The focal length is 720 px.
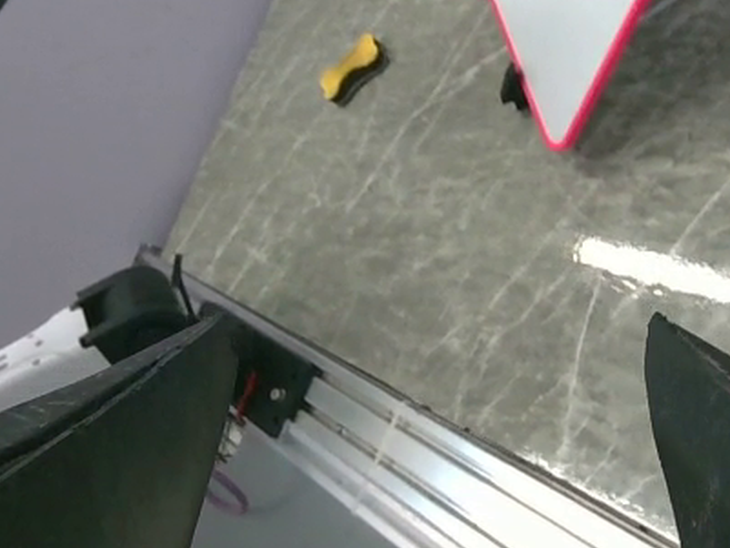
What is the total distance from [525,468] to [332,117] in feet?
1.36

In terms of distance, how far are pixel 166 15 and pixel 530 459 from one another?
2.218ft

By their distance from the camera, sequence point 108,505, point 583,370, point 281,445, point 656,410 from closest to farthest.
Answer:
point 108,505
point 656,410
point 583,370
point 281,445

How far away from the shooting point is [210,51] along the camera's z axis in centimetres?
89.8

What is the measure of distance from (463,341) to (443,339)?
19 mm

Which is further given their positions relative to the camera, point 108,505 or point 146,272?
point 146,272

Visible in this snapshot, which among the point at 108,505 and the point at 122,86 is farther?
the point at 122,86

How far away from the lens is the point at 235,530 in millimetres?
631

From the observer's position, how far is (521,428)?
456mm

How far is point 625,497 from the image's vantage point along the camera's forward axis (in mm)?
393

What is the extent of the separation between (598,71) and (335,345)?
0.32m

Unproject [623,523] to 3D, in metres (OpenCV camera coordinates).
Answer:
(0.145, 0.140, 0.389)

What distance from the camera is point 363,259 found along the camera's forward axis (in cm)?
61.9

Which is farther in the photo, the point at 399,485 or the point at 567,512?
the point at 399,485

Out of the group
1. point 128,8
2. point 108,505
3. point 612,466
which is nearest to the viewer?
point 108,505

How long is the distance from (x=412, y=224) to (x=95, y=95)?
0.45 metres

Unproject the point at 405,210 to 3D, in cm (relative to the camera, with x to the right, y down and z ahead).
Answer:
(3.4, -5.3, 59.9)

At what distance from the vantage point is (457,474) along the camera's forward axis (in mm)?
481

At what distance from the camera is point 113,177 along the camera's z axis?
875mm

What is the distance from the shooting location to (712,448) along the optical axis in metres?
0.10

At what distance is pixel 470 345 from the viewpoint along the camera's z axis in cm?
50.7

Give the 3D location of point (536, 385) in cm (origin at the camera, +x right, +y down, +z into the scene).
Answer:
(11.1, 7.2, 45.7)

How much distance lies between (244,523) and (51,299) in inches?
15.75
